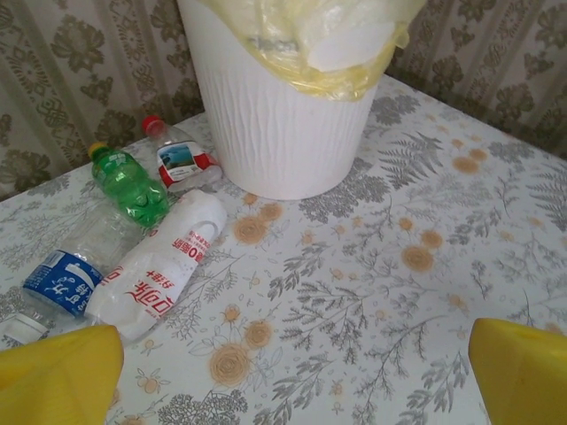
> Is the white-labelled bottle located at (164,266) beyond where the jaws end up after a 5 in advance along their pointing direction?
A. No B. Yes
B. Yes
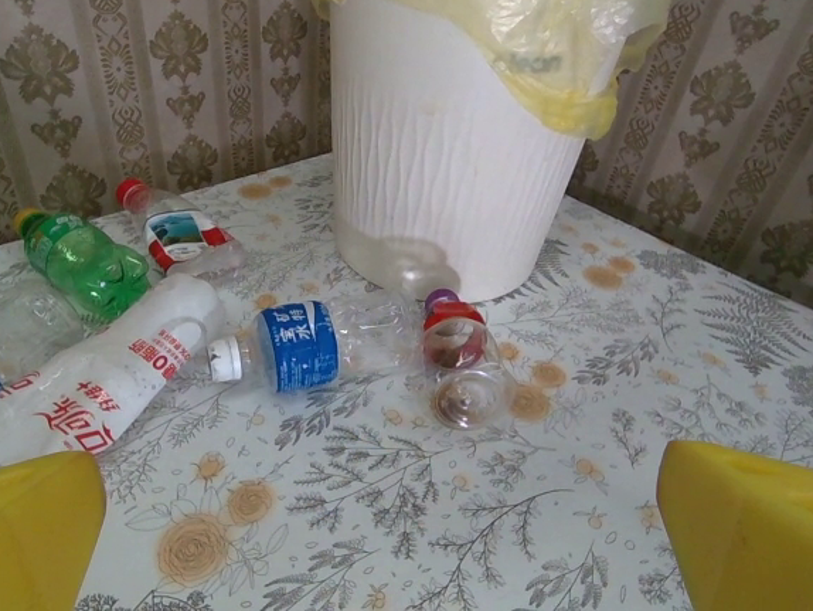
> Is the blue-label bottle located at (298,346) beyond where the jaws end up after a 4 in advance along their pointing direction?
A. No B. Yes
B. Yes
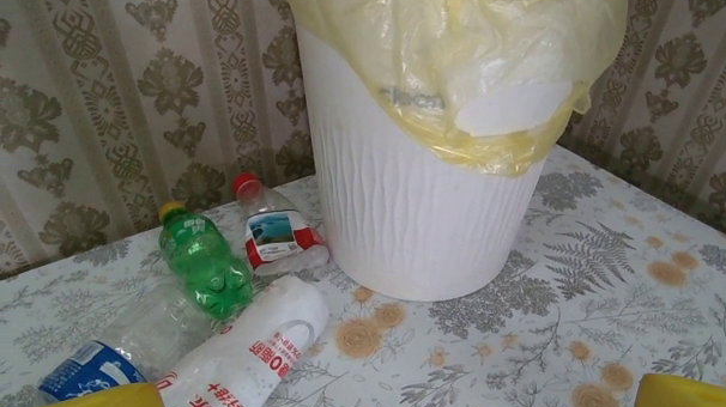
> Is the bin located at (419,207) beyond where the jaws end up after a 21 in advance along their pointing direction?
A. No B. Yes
A. No
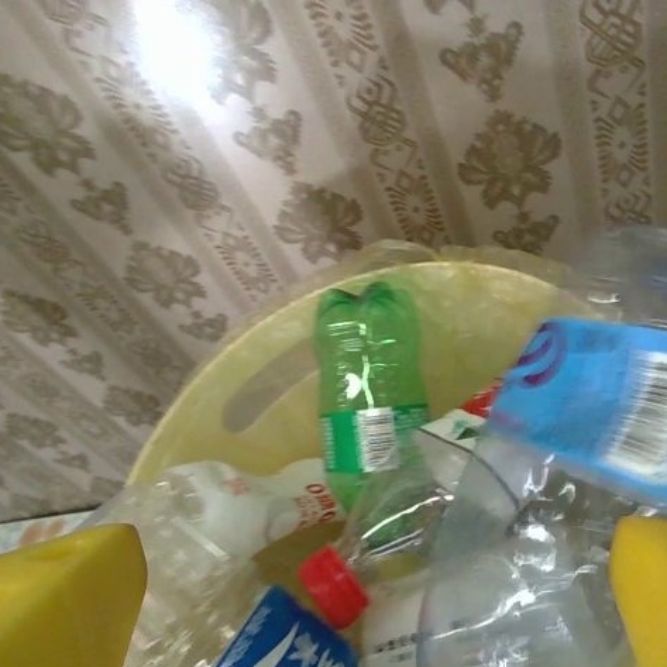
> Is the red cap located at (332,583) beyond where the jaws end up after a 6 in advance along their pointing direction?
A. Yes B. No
B. No
